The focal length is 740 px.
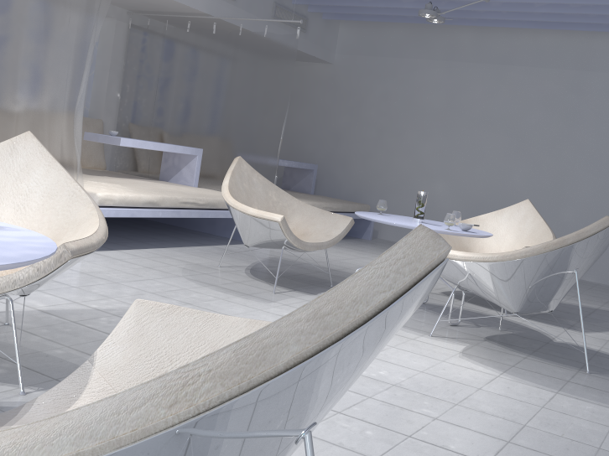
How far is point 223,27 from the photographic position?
24.6 feet

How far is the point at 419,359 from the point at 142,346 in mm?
2087

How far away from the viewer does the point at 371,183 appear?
884 cm

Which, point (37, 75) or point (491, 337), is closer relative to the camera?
point (491, 337)

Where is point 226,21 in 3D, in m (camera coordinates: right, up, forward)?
(-0.76, 2.00, 7.11)

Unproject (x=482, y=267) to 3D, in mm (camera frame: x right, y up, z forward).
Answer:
(852, -189, 3571)

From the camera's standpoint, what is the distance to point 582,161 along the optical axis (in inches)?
302

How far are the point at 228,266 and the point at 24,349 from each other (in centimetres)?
253

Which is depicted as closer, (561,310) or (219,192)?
(561,310)

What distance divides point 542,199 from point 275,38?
3381mm

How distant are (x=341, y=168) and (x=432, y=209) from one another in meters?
1.26

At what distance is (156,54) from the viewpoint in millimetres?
7153

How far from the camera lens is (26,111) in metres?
4.80

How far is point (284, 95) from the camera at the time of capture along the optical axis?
254 inches

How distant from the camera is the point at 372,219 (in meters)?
4.21

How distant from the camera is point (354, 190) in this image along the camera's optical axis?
8.95m

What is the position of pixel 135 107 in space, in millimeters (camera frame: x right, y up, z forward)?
(-1663, 1185, 7266)

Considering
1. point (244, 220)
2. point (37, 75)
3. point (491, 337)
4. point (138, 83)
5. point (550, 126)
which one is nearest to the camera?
point (491, 337)

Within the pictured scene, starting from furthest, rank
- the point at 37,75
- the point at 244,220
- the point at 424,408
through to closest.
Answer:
the point at 37,75
the point at 244,220
the point at 424,408

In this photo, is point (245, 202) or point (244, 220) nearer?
point (244, 220)

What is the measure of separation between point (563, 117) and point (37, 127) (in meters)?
5.36

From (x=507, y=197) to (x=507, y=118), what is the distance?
33.7 inches

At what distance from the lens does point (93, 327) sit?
10.0ft
